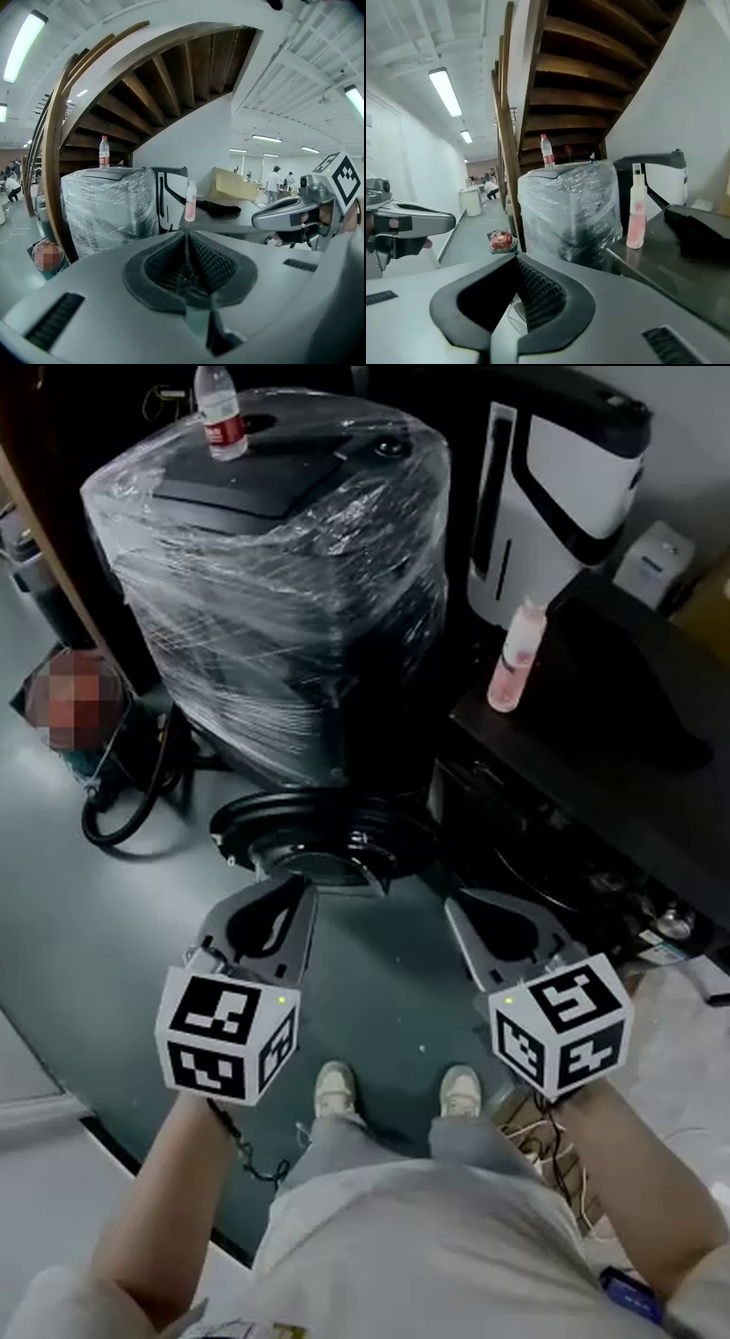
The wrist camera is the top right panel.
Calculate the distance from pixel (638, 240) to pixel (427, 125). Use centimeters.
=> 289.9cm.
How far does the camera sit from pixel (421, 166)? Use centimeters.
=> 137.9cm.
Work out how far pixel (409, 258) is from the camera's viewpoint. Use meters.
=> 0.764m.
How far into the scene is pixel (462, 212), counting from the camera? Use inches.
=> 120.0in.
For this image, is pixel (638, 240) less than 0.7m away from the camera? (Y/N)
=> Y.
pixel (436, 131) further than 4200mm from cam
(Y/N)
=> N.
